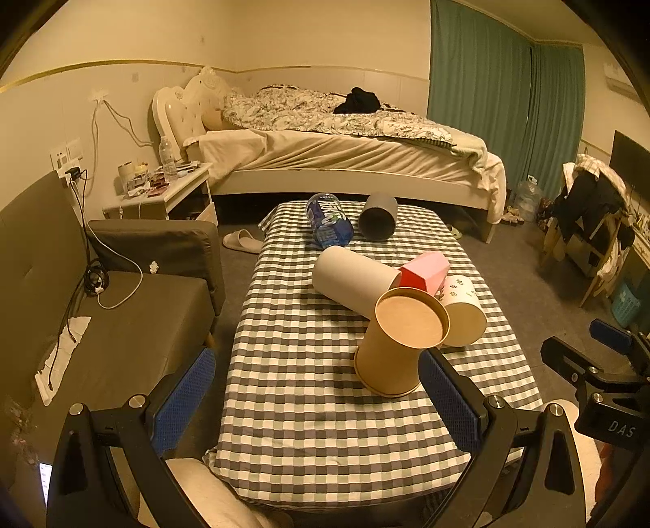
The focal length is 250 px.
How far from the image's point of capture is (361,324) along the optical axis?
30.9 centimetres

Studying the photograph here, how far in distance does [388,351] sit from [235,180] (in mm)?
1316

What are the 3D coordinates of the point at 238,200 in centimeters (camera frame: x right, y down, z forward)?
(-54.2, -54.8, 165.4)

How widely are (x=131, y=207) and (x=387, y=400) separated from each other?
3.467 feet

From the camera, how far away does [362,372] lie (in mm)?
244

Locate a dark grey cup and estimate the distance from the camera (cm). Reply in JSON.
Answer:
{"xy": [378, 221], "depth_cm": 43.9}

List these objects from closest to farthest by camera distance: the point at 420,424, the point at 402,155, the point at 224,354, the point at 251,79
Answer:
the point at 420,424 < the point at 224,354 < the point at 402,155 < the point at 251,79

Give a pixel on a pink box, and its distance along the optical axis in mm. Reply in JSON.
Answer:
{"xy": [425, 272], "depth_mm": 298}

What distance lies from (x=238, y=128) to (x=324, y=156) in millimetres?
595

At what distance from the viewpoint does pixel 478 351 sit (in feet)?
0.88

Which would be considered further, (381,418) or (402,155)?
(402,155)

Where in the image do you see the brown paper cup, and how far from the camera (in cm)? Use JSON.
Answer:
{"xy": [396, 345], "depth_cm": 19.2}

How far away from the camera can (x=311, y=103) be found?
149.7cm

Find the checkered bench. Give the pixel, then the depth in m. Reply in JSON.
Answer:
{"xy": [301, 427], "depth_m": 0.211}

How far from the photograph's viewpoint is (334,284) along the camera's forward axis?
0.988 ft

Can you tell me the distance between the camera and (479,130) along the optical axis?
6.995 feet

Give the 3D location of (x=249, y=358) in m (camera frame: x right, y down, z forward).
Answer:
(-0.075, 0.091, 0.269)

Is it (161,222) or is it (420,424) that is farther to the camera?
(161,222)

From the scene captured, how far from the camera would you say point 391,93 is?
2020mm

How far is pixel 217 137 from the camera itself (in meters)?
1.16

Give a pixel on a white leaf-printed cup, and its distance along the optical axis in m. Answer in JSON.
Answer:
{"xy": [463, 315], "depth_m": 0.251}

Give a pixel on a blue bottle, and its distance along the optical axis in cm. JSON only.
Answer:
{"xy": [329, 221], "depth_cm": 38.9}

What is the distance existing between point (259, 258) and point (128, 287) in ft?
1.81
